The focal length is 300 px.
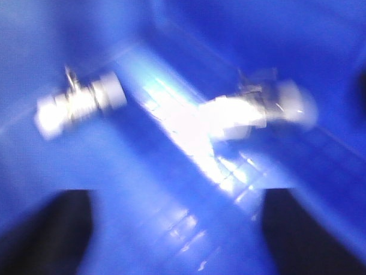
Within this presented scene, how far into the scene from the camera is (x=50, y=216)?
0.298ft

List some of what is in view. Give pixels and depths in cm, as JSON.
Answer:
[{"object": "box floor", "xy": [168, 190], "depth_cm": 29.0}]

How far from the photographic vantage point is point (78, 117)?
326 millimetres

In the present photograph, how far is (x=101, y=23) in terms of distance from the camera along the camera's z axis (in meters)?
0.338

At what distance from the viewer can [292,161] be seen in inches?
11.52

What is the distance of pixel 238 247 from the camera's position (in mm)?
264

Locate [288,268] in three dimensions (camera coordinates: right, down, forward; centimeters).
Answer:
(2.7, 3.3, 7.8)

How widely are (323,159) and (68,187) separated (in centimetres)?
25.0

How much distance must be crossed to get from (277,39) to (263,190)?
0.144 meters

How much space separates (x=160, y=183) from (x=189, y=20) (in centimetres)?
20.8

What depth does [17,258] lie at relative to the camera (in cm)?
7.2

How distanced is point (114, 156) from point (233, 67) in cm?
17.0

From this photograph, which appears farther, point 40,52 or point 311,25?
point 40,52

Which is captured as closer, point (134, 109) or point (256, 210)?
point (256, 210)

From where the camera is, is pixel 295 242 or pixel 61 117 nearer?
pixel 295 242

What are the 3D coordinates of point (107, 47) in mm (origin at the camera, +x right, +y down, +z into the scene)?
(-95, -113, 362)

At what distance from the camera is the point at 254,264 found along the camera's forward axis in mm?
258

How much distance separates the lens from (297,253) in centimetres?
7.7
